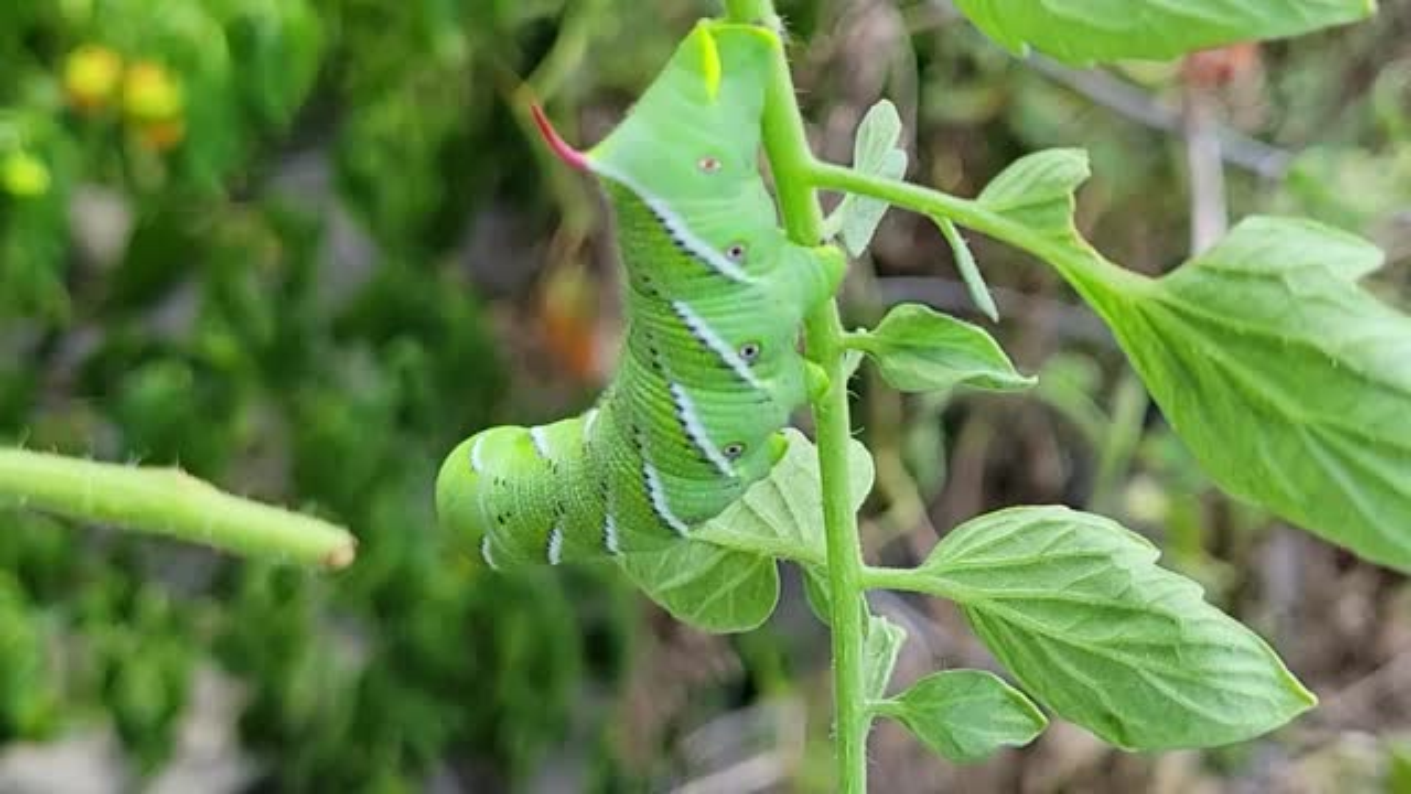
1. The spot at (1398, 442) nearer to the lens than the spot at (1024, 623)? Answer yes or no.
Yes.
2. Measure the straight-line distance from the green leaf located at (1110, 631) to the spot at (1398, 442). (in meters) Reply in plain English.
About 0.047 m, straight-line.
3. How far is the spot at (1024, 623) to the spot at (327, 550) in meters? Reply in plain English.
About 0.069 m apart.
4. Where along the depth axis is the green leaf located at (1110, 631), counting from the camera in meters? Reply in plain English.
0.265 m from the camera.
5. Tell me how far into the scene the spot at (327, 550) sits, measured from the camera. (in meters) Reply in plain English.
I'd estimate 0.271 m.
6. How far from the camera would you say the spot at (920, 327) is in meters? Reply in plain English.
It's about 0.259 m away.
